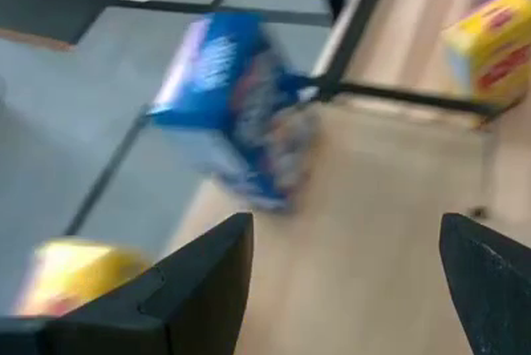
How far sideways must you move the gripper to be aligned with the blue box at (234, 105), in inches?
About 2.0 inches to the left.
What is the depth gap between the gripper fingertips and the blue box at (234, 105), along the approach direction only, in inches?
4.6 inches ahead.
